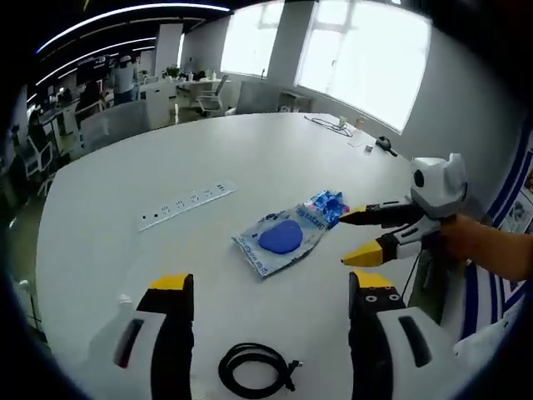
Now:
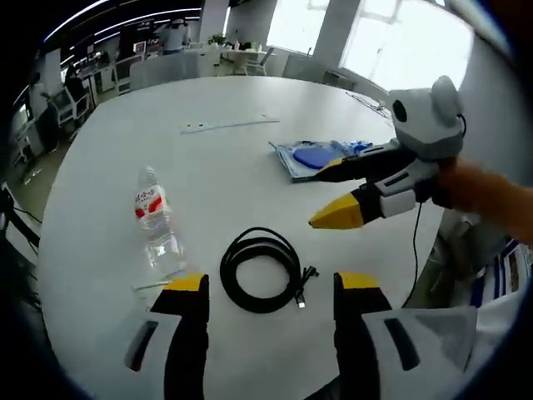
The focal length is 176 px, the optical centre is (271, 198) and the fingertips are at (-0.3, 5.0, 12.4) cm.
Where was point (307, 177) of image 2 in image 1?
[279, 270]
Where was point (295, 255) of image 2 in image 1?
[278, 355]
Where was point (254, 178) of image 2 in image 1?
[224, 284]
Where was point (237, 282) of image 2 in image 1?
[235, 381]
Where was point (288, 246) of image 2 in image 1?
[271, 350]
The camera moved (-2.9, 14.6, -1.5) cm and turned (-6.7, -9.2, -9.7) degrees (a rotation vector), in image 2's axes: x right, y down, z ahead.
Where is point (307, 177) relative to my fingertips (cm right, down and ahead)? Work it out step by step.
Same point in image 1: (279, 270)
Lens distortion: small
Corrected for the turn = (279, 270) rotated by (6.7, 9.2, 9.7) degrees = (296, 251)
Disparity in y = 251 - 177 = 74 px
Pixels from centre = 251 - 198 = 53 px
Depth = (focal length × move down - pixels from centre × move ahead) / disparity = (176 × 14.6 - 53 × (-1.5)) / 74 = (2569.6 - (-79.5)) / 74 = 2649.1 / 74 = 35.8 cm
Right of the camera ≈ 7.6 cm
Down from the camera ≈ -4.3 cm
From the fingertips = (right, down, depth) - fingertips = (7.6, -4.3, 35.8) - (-0.3, 5.0, 12.4) = (7.9, -9.3, 23.4) cm
Between the fingers? no
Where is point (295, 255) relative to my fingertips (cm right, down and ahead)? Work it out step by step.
Same point in image 1: (278, 355)
Lens distortion: too large to triangulate
Estimated depth ≈ 24.0 cm
Right of the camera ≈ 3.4 cm
Down from the camera ≈ 8.1 cm
From the fingertips = (right, down, depth) - fingertips = (3.4, 8.1, 24.0) - (-0.3, 5.0, 12.4) = (3.7, 3.1, 11.6) cm
Between the fingers? no
